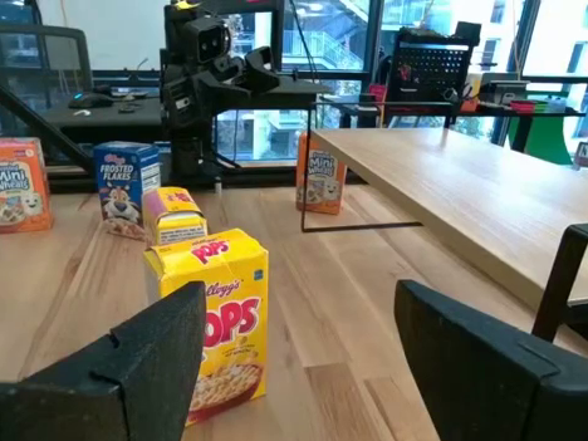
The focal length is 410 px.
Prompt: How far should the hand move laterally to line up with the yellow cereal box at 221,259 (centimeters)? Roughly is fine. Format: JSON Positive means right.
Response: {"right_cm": -4}

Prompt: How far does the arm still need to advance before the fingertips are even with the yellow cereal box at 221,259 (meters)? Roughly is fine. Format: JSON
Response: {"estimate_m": 0.13}

